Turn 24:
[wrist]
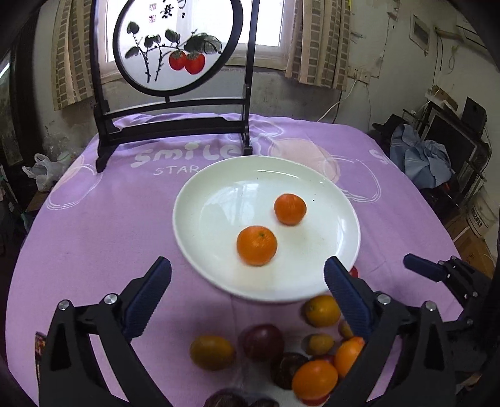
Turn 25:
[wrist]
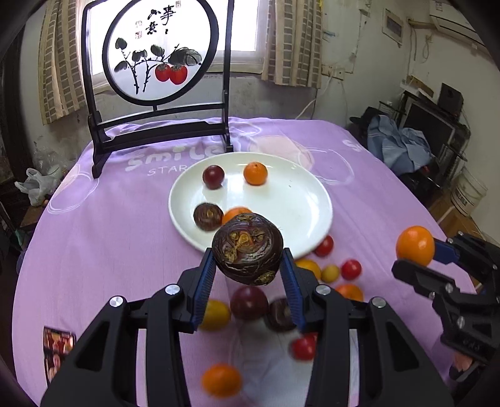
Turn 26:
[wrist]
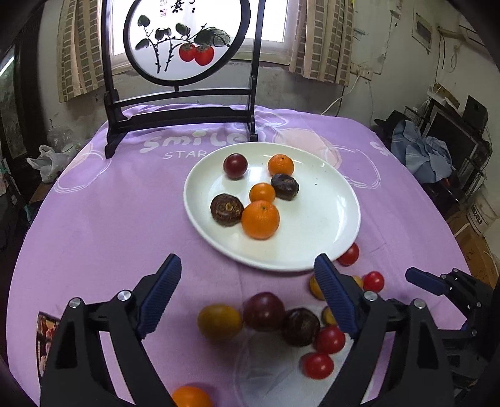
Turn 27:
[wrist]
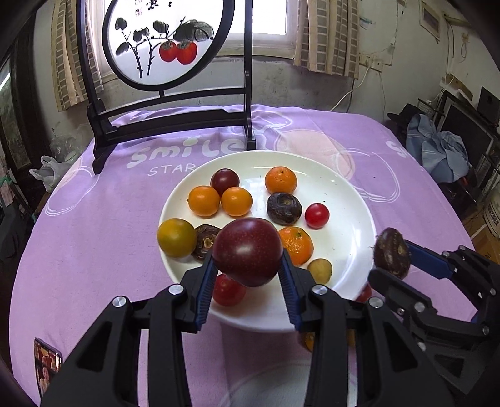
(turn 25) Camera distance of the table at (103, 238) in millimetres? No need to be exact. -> 243 millimeters
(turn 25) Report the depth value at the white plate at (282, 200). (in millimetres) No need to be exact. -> 333 millimeters
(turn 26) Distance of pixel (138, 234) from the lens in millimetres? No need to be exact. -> 230 millimeters
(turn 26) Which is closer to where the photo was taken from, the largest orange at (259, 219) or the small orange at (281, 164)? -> the largest orange
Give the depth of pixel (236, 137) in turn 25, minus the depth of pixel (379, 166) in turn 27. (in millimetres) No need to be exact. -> 184 millimeters
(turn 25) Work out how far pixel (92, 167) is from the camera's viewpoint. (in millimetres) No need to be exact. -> 356 millimeters
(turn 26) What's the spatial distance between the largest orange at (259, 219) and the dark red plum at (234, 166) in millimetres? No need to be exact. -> 114 millimeters
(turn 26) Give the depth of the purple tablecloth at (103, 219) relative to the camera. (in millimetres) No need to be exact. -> 235 millimeters
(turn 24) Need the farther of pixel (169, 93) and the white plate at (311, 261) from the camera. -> pixel (169, 93)
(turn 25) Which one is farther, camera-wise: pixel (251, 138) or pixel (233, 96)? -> pixel (233, 96)
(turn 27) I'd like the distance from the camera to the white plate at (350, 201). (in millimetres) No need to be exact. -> 241 millimeters
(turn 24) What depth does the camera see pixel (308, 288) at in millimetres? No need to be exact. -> 187 millimeters
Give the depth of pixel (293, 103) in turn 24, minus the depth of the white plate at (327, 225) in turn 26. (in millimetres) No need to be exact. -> 715 millimeters
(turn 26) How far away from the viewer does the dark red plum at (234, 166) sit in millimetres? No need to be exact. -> 294 millimeters
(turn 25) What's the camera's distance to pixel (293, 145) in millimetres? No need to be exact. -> 467 millimeters
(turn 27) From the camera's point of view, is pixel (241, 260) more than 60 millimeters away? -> yes
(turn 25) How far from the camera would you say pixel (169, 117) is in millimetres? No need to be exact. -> 950 millimeters
